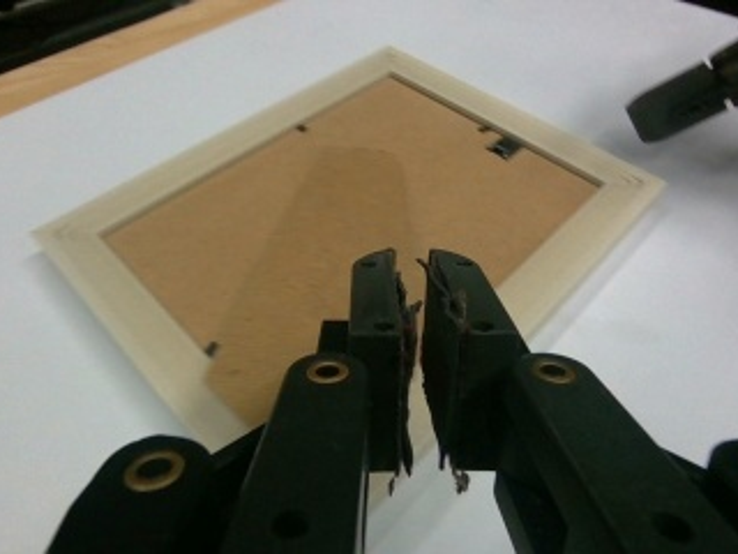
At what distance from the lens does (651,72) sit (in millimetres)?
365

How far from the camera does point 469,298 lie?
0.085 meters

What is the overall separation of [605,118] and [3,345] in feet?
1.190

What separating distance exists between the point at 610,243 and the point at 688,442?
9.1 cm

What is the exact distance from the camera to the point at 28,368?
0.704ft

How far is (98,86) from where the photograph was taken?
0.351m

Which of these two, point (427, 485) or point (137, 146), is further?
point (137, 146)

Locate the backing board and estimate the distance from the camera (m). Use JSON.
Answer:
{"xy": [257, 231], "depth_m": 0.246}

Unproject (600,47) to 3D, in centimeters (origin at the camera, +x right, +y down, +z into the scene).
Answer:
(18.0, -17.8, 38.8)

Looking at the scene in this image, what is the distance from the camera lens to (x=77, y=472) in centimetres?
18.8

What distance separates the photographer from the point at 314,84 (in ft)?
1.058

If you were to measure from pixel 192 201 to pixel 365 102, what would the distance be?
0.413ft

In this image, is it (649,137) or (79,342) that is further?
(649,137)

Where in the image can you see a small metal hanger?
[503,146]

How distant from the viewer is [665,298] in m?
0.239

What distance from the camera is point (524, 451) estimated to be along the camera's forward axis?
7.1 cm

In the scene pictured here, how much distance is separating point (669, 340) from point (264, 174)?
0.706 ft

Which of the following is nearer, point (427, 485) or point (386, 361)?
point (386, 361)

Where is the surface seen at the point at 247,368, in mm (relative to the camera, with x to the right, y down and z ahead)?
(-49, 37, 202)
